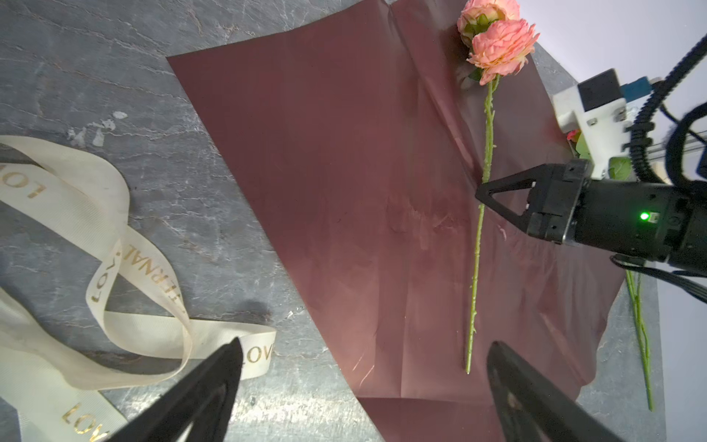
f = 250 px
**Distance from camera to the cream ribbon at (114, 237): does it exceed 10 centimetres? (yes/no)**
Yes

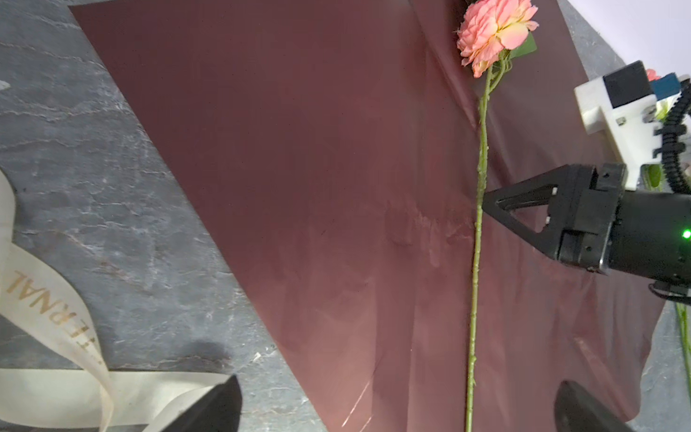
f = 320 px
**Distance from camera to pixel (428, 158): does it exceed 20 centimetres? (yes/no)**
Yes

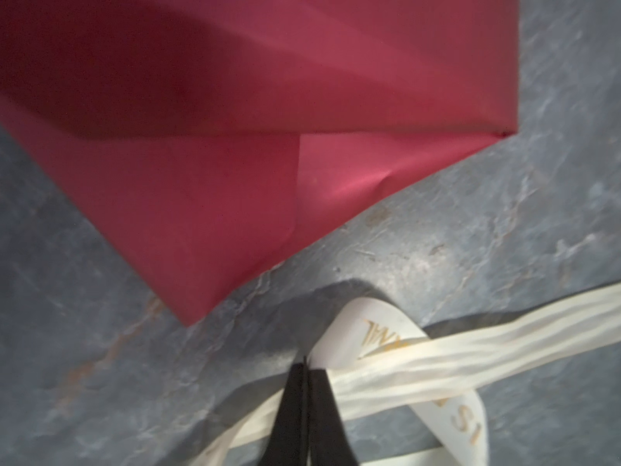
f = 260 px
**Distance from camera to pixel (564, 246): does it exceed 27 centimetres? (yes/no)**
No

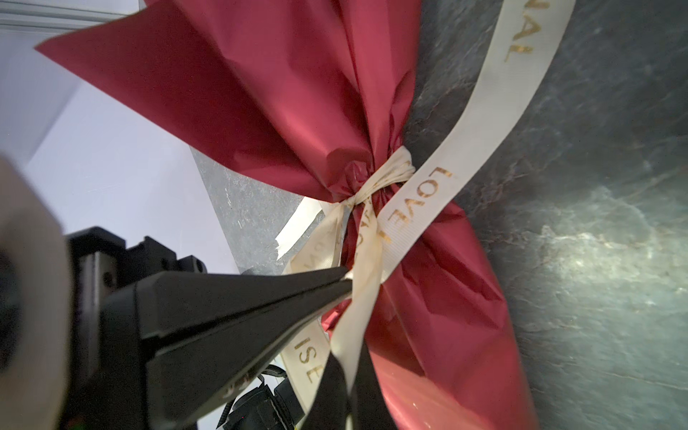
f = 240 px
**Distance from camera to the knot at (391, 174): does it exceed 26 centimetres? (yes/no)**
No

